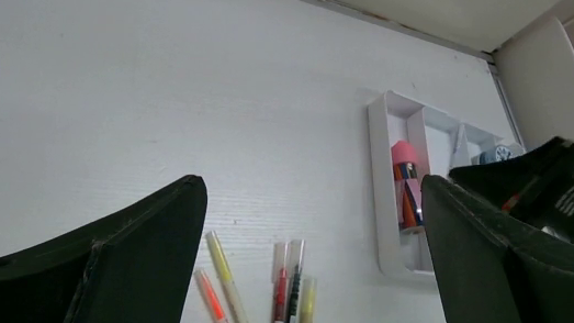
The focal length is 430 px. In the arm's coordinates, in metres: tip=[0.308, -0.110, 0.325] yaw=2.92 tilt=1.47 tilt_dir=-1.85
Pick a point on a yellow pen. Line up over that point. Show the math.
Yellow pen: pixel (214, 247)
Spot straight below the gripper: (133, 317)
Offset right in the picture ≈ 0.063 m
Offset up in the picture ≈ 0.073 m
Picture right, in the arm's axes = (cos(yaw), sin(yaw)) = (cos(2.92), sin(2.92)) = (-0.976, 0.220)
Picture up, in the arm's axes = (-sin(yaw), cos(yaw)) = (-0.220, -0.976)
Move = offset right * picture right + offset up * picture up = 0.063 * (-0.976, 0.220) + 0.073 * (-0.220, -0.976) = (-0.078, -0.057) m
New position = tip + move = (0.308, -0.110) + (-0.078, -0.057) = (0.230, -0.167) m
Distance to move = sqrt((-0.078)^2 + (-0.057)^2) = 0.097 m
Already lined up (within 0.02 m)? 0.097 >= 0.02, so no
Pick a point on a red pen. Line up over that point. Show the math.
Red pen: pixel (280, 249)
Spot straight below the gripper: (133, 317)
Offset right in the picture ≈ 0.138 m
Offset up in the picture ≈ 0.083 m
Picture right, in the arm's axes = (cos(yaw), sin(yaw)) = (cos(2.92), sin(2.92)) = (-0.976, 0.220)
Picture up, in the arm's axes = (-sin(yaw), cos(yaw)) = (-0.220, -0.976)
Move = offset right * picture right + offset up * picture up = 0.138 * (-0.976, 0.220) + 0.083 * (-0.220, -0.976) = (-0.153, -0.051) m
New position = tip + move = (0.308, -0.110) + (-0.153, -0.051) = (0.155, -0.161) m
Distance to move = sqrt((-0.153)^2 + (-0.051)^2) = 0.161 m
Already lined up (within 0.02 m)? 0.161 >= 0.02, so no
